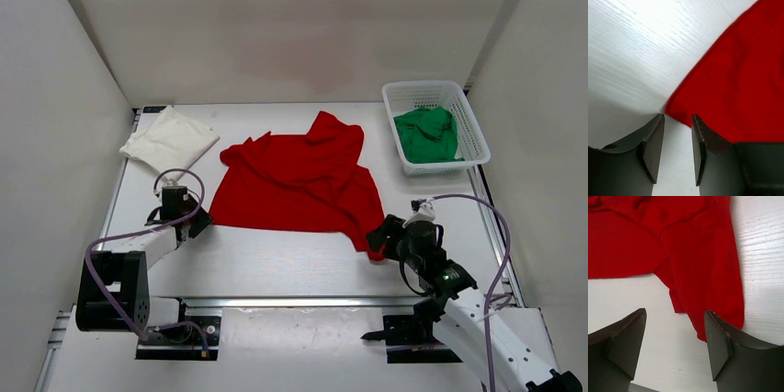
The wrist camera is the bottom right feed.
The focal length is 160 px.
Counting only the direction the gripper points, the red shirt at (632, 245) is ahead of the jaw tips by 0.16 m.
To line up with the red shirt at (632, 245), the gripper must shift left.
